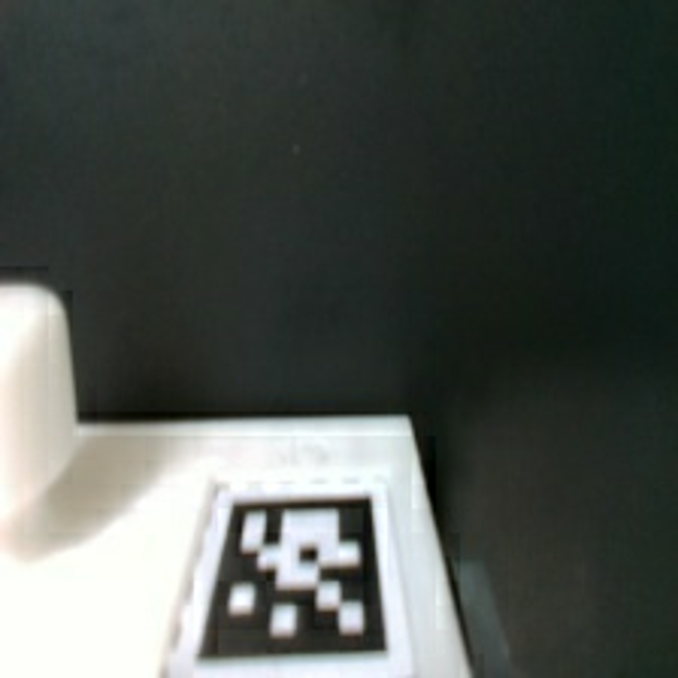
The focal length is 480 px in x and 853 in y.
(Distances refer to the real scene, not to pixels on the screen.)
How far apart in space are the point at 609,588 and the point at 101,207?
0.336ft

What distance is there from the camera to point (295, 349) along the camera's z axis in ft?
0.281

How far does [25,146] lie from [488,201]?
0.078 meters

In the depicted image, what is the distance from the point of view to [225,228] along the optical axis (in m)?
0.082

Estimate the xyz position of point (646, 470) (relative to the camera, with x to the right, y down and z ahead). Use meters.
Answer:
(0.057, 0.014, 0.090)

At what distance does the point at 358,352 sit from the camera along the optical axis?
8.6 cm

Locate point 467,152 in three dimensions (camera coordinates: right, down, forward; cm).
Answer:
(2.1, -1.7, 8.0)

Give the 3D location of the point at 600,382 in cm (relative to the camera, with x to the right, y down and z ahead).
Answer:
(4.7, 0.5, 8.7)

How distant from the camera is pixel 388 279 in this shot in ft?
0.275

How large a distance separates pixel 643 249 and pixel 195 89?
3.06 inches

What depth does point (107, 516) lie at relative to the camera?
0.069 m

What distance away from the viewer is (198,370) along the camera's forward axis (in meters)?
0.086

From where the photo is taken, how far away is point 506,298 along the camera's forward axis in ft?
0.277

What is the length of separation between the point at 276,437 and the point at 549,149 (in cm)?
5.4

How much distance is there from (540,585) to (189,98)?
82 millimetres

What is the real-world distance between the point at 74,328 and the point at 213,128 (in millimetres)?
32

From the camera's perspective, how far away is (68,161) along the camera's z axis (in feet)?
0.262

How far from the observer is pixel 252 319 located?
85 millimetres
